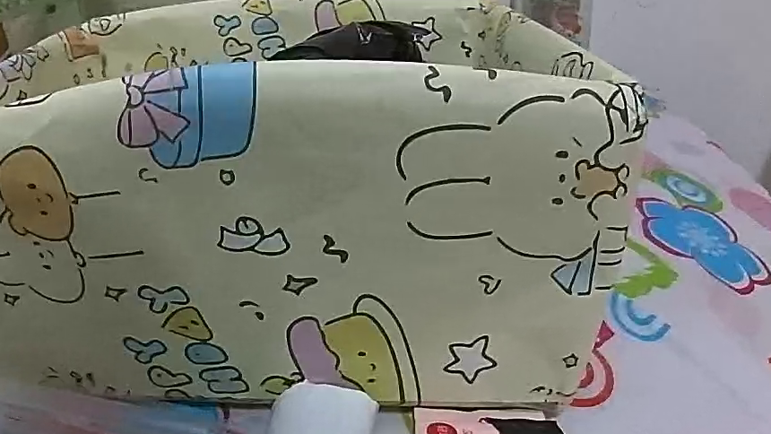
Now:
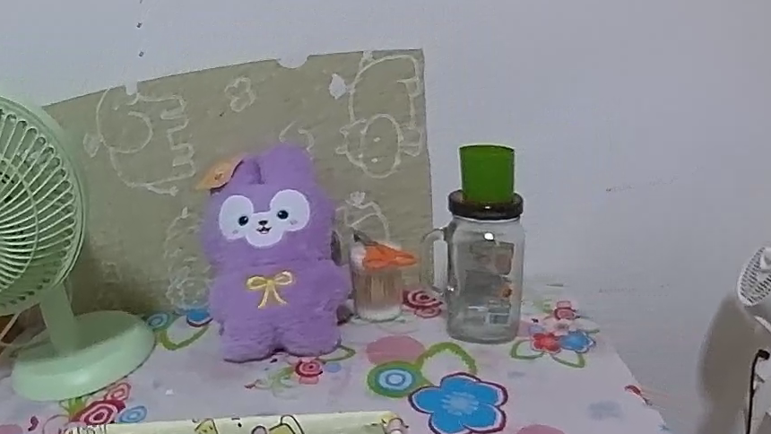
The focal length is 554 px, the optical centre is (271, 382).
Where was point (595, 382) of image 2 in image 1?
[674, 130]
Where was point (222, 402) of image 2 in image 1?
hidden
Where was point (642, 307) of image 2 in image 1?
[698, 118]
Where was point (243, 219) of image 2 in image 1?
out of view
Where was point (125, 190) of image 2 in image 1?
out of view
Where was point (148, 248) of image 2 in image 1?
out of view
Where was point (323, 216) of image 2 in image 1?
out of view
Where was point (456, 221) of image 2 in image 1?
out of view
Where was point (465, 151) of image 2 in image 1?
out of view
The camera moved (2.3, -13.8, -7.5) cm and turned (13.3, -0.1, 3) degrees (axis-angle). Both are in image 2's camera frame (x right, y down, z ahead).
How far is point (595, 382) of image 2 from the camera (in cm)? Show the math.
In image 1: (674, 130)
Lens distortion: too large to triangulate
Estimated depth ≈ 43.5 cm
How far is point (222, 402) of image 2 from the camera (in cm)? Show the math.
In image 1: hidden, so can't triangulate
Estimated depth ≈ 49.5 cm
